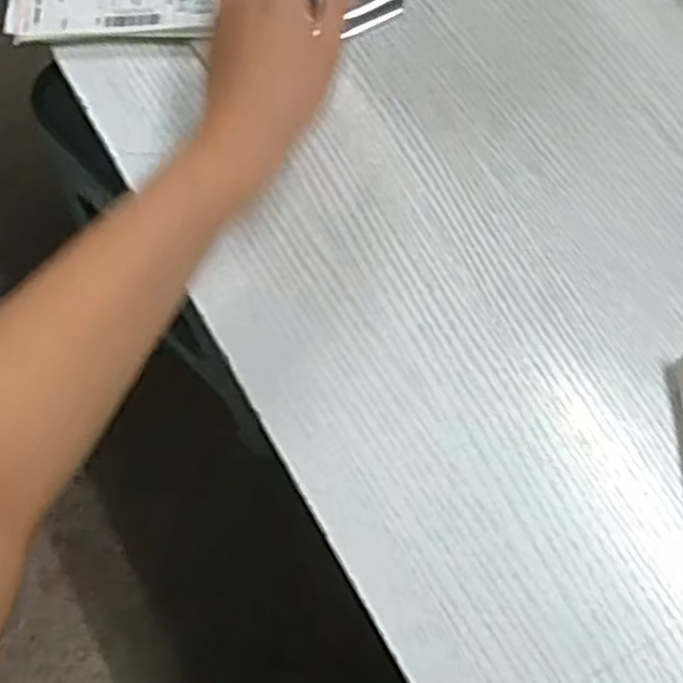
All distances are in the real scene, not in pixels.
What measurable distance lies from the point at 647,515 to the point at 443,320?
5.79 inches

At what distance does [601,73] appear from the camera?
0.492 metres

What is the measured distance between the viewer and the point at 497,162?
1.563 feet

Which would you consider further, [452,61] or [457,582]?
[452,61]

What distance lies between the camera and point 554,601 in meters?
0.399

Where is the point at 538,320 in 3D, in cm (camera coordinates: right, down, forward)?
(11.0, -1.2, 44.5)

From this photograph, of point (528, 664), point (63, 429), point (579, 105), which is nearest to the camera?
point (63, 429)

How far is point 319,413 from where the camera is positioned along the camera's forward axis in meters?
0.429

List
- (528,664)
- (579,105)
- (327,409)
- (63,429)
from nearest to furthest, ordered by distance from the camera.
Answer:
(63,429)
(528,664)
(327,409)
(579,105)

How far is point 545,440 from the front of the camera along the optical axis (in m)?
0.424

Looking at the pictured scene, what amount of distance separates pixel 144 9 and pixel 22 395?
28.6cm

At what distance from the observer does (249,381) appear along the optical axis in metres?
0.432

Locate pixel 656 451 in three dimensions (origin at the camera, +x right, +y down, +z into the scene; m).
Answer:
(0.168, 0.058, 0.424)

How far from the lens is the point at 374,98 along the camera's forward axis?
0.491 m

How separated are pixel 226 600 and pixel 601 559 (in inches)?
29.72

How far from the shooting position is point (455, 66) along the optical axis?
49.9 centimetres

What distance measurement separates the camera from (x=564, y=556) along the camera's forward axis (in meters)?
0.405

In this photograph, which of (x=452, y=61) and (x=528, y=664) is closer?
(x=528, y=664)

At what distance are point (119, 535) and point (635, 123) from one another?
848 millimetres

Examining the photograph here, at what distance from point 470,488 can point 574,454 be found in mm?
58

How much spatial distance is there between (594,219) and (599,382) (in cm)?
9.7

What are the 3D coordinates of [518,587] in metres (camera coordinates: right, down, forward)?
(0.089, 0.122, 0.402)

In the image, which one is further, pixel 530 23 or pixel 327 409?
pixel 530 23
